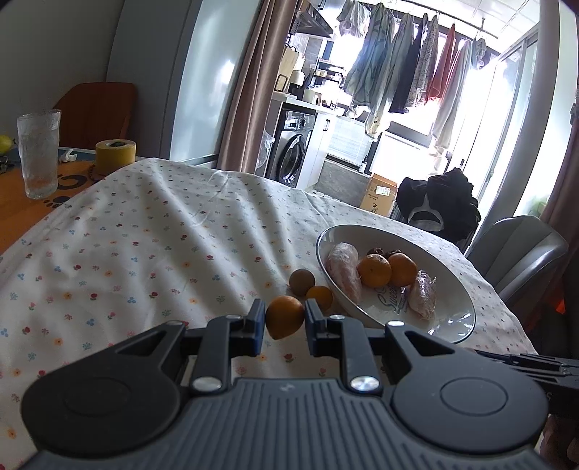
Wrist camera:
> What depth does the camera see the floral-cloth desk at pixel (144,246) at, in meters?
Close to 0.259 m.
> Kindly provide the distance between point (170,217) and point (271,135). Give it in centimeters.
Straight line: 140.2 cm.
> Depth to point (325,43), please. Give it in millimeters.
It's roughly 2321 mm from the lens.
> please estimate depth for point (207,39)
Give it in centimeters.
Looks like 74.4 cm.
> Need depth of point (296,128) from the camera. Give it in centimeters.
About 177.0 cm.
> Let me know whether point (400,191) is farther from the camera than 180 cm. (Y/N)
N.
